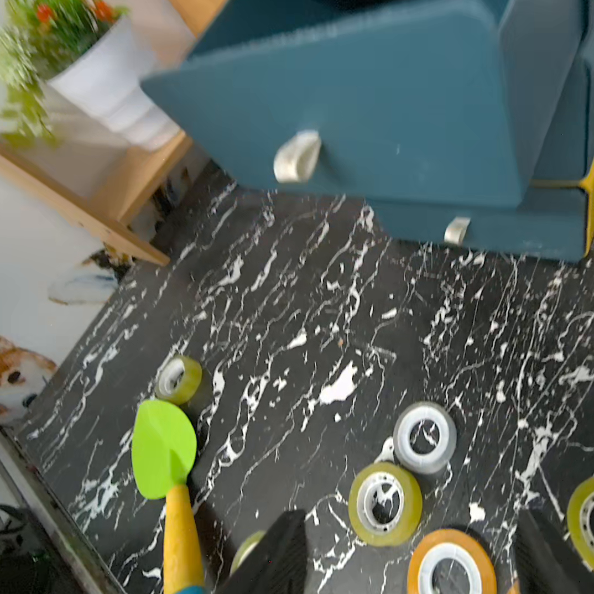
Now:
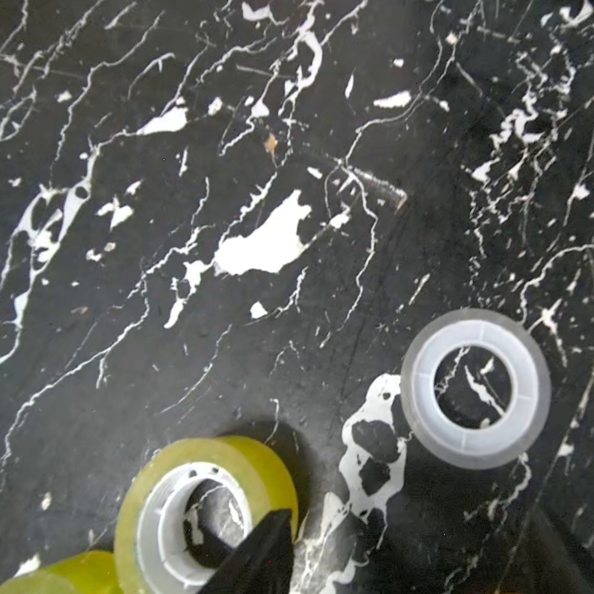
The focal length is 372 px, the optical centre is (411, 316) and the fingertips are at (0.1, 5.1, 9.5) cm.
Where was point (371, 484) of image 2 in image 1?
[385, 488]
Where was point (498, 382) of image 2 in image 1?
[435, 434]
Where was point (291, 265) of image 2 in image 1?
[350, 395]
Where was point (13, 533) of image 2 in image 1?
[245, 528]
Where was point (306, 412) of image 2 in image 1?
[358, 460]
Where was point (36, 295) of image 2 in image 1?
[250, 425]
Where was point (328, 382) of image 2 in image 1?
[366, 445]
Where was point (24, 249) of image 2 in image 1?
[245, 406]
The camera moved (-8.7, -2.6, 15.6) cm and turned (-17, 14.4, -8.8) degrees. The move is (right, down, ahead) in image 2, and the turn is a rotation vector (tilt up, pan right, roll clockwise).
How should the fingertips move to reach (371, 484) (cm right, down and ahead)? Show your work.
Match in image 1: (385, 488)
Lens distortion: small, but non-square pixels can throw off triangulation
Depth by eye ≈ 12.1 cm
Right of the camera ≈ -1.3 cm
Down from the camera ≈ 5.1 cm
From the fingertips = (right, down, depth) - fingertips = (-1.3, 5.1, 12.1) - (0.1, 5.1, 9.5) = (-1.4, 0.0, 2.6) cm
Between the fingers? no
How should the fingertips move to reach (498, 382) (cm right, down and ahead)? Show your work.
Match in image 1: (435, 434)
Lens distortion: small
Corrected for the turn = (435, 434) rotated by (17, -14.4, 8.8) degrees = (332, 316)
Parallax in x = 332 - 498 = -166 px
Pixels from centre = 332 - 411 = -79 px
Depth = (focal length × move right - pixels from centre × move ahead) / parallax = (372 × (-8.7) - (-79) × 15.6) / (-166) = (-3236.4 - (-1232.4)) / (-166) = -2004 / (-166) = 12.1 cm
Right of the camera = (x - centre x) × depth / focal length = (498 - 411) × 12.1 / 372 = 2.8 cm
Down from the camera = (y - centre y) × depth / focal length = (382 - 316) × 12.1 / 372 = 2.1 cm
From the fingertips = (right, down, depth) - fingertips = (2.8, 2.1, 12.1) - (0.1, 5.1, 9.5) = (2.7, -3.0, 2.6) cm
Between the fingers? no
